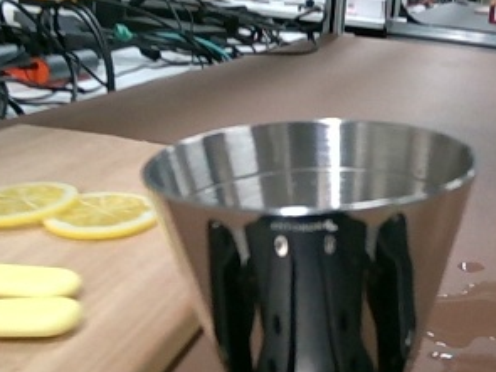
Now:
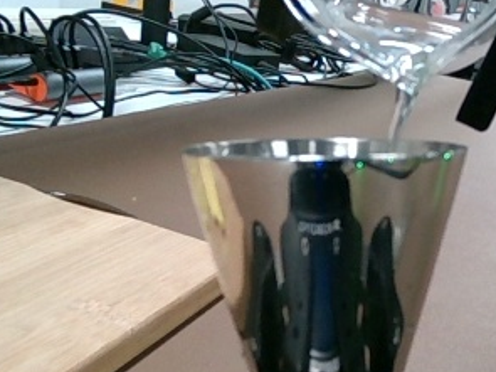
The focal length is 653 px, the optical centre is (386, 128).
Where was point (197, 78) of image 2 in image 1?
[162, 55]
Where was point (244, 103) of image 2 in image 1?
[217, 72]
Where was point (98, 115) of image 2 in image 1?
[103, 90]
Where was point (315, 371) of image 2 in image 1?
moved
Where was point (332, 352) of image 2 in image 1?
on the gripper
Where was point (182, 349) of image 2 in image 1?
hidden
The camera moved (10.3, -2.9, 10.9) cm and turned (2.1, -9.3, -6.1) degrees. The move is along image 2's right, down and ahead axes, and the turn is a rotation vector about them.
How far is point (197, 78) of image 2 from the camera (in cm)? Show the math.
Match in image 1: (162, 55)
Lens distortion: small
Without the rotation = (162, 55) rotated by (-2.1, 9.3, 6.1) degrees = (283, 65)
Disparity in x = 283 - 197 = 86 px
Pixels from centre = 283 - 386 = -103 px
Depth = (focal length * move right - pixels from centre * move ahead) / disparity = (653 * 10.3 - (-103) * 10.9) / 86 = (6725.9 - (-1122.7)) / 86 = 7848.6 / 86 = 91.3 cm
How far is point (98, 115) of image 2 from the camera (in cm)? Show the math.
Match in image 1: (103, 90)
Lens distortion: small
Without the rotation = (103, 90) rotated by (-2.1, 9.3, 6.1) degrees = (226, 93)
Disparity in x = 226 - 98 = 128 px
Pixels from centre = 226 - 386 = -160 px
Depth = (focal length * move right - pixels from centre * move ahead) / disparity = (653 * 10.3 - (-160) * 10.9) / 128 = (6725.9 - (-1744)) / 128 = 8469.9 / 128 = 66.2 cm
